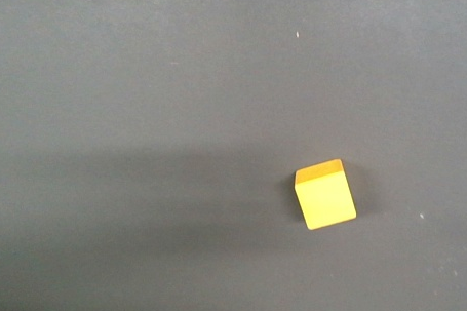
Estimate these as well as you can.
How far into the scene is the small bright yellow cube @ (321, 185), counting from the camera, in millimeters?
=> Around 382 millimeters
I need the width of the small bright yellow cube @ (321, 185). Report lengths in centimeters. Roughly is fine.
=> Around 5 centimeters
